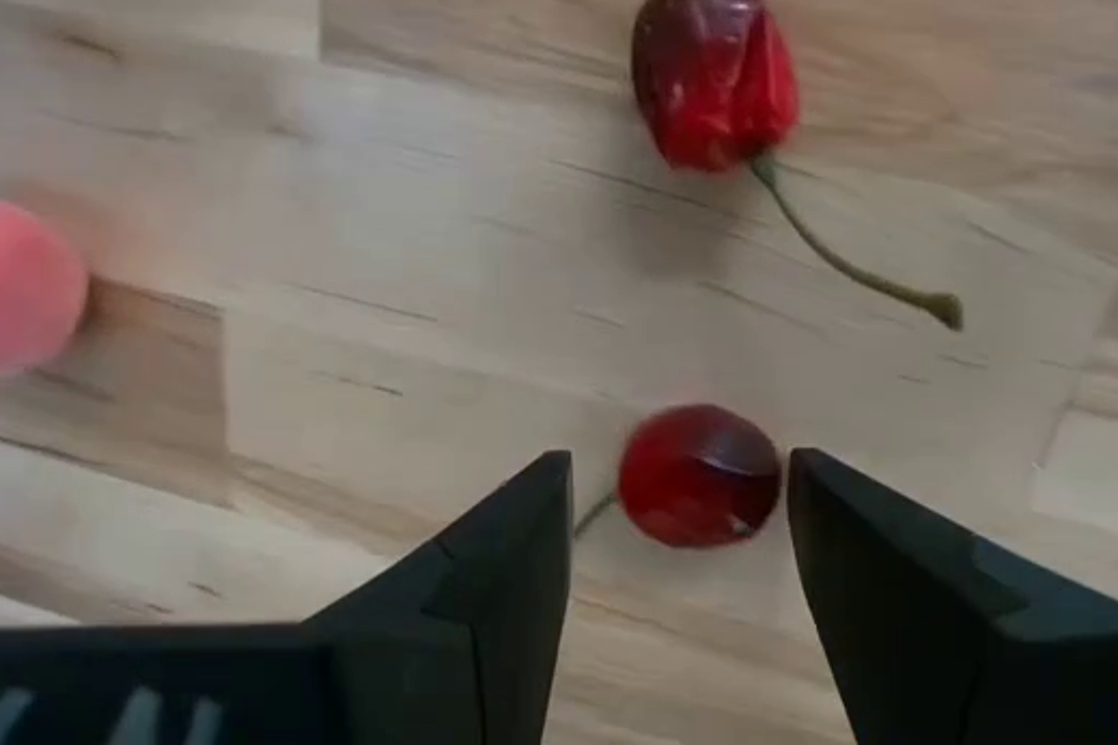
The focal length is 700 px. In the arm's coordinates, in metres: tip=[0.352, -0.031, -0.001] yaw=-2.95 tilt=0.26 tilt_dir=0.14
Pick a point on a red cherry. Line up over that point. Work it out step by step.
Red cherry: pixel (701, 476)
Where the gripper would land: (691, 478)
Error right in the image ≈ 0.003 m
Error up in the image ≈ 0.005 m
Image right, in the arm's axes = (cos(yaw), sin(yaw)) = (cos(-2.95), sin(-2.95)) = (-0.982, -0.190)
Image up, in the arm's axes = (-sin(yaw), cos(yaw)) = (0.190, -0.982)
Move = error right × image right + error up × image up = 0.003 × (-0.982, -0.190) + 0.005 × (0.190, -0.982) = (-0.002, -0.005) m
Goal = tip + move = (0.352, -0.031) + (-0.002, -0.005) = (0.350, -0.036) m
Length of the move = √((-0.002)² + (-0.005)²) = 0.005 m
Already lined up (within 0.02 m)? 0.005 < 0.02, so yes
